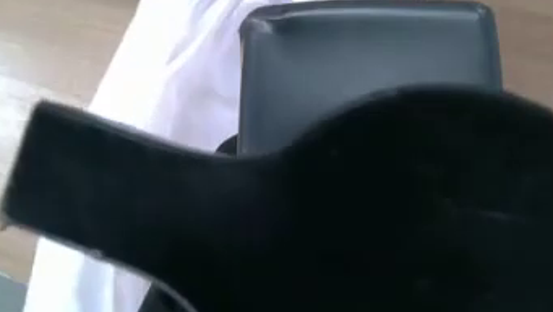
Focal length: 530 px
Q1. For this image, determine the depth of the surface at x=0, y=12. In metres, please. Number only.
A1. 0.53

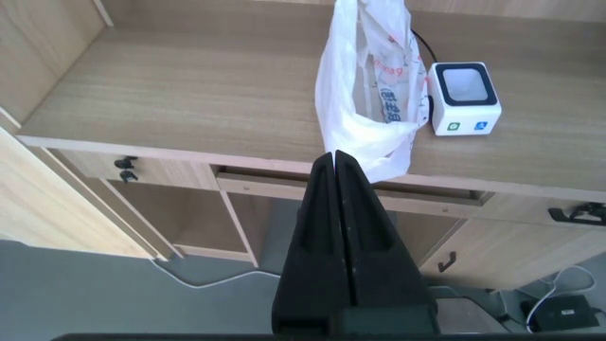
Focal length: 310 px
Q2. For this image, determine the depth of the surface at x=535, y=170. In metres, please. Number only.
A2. 0.48

